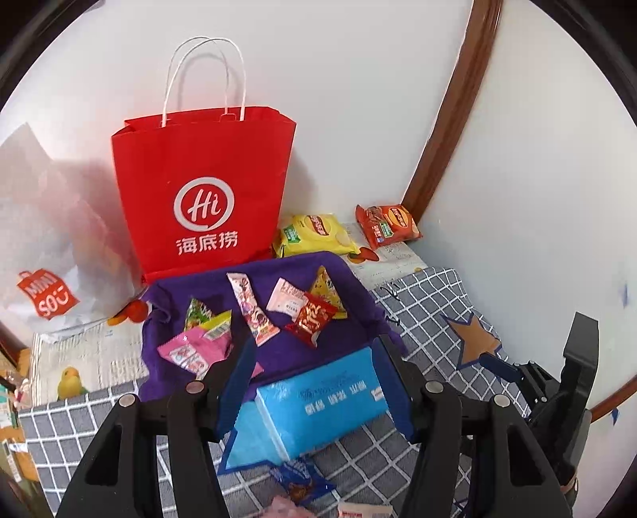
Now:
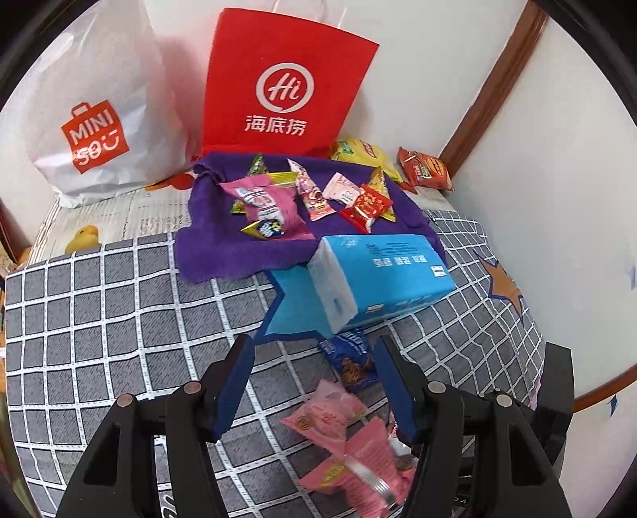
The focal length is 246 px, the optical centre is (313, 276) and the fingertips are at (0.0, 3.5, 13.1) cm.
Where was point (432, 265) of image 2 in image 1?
[373, 388]
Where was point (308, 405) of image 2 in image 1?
[266, 516]
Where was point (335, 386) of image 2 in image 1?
[285, 502]
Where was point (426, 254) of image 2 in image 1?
[367, 377]
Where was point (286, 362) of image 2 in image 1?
[244, 487]
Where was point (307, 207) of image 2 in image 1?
[252, 331]
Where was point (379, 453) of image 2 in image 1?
out of view
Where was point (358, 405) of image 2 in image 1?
[306, 515]
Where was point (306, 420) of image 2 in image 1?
out of view
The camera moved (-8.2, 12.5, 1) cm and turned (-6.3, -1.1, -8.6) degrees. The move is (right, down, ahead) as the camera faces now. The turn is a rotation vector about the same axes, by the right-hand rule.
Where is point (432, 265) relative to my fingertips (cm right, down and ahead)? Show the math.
In image 1: (373, 388)
Lens distortion: too large to triangulate
Estimated depth ≈ 26.6 cm
Right of the camera ≈ 14.1 cm
Down from the camera ≈ -1.4 cm
Offset = (right, down, depth) - fingertips = (14.1, -1.4, 26.6) - (0.0, 3.5, 13.1) = (14.1, -4.9, 13.5) cm
If I closed now, would that point be between the fingertips? no
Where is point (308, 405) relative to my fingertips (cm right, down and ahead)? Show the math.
In image 1: (266, 516)
Lens distortion: too large to triangulate
Estimated depth ≈ 17.1 cm
Right of the camera ≈ -0.4 cm
Down from the camera ≈ 9.9 cm
Offset = (right, down, depth) - fingertips = (-0.4, 9.9, 17.1) - (0.0, 3.5, 13.1) = (-0.4, 6.4, 4.0) cm
If I closed now, would that point be between the fingertips? no
